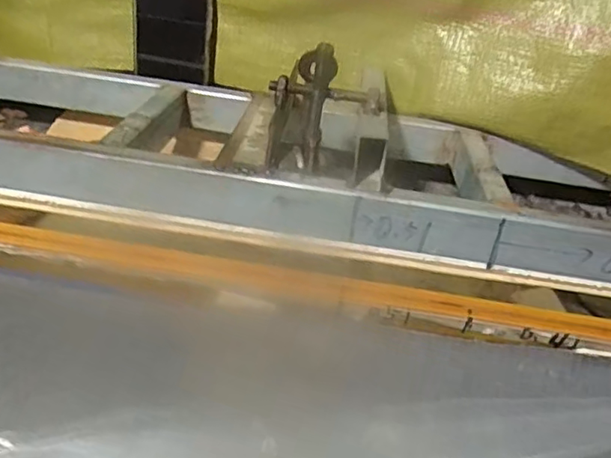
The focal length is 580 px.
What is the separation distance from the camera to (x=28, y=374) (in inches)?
16.64

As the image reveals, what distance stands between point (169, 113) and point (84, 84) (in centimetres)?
11.9

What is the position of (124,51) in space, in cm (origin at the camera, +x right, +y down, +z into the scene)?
(-19.3, -19.0, 61.7)

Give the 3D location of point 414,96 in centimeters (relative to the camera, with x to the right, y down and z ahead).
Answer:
(10.5, -12.8, 55.6)

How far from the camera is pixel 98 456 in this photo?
0.36 metres

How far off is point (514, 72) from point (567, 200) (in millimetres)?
174

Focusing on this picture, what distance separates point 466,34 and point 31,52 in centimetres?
44.9

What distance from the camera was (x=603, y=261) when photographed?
0.40 meters

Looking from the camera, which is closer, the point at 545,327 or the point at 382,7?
the point at 545,327

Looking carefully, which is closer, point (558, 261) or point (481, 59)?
point (558, 261)

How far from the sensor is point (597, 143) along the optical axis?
1.679 ft

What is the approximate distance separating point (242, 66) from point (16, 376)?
14.42 inches

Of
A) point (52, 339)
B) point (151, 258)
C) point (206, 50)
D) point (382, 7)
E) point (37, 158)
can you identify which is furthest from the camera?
point (206, 50)

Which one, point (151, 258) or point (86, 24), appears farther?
point (86, 24)

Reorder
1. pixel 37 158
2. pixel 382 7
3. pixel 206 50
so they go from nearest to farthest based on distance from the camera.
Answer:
pixel 37 158, pixel 382 7, pixel 206 50

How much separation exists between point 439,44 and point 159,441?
414 millimetres

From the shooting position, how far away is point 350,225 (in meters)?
0.41

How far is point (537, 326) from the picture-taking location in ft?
1.50

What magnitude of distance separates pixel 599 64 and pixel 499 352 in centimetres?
25.3

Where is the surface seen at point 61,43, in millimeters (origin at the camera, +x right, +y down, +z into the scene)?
(-258, -197, 611)

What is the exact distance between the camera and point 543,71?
50.3cm

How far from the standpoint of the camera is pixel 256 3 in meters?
0.57

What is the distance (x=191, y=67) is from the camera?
662 mm
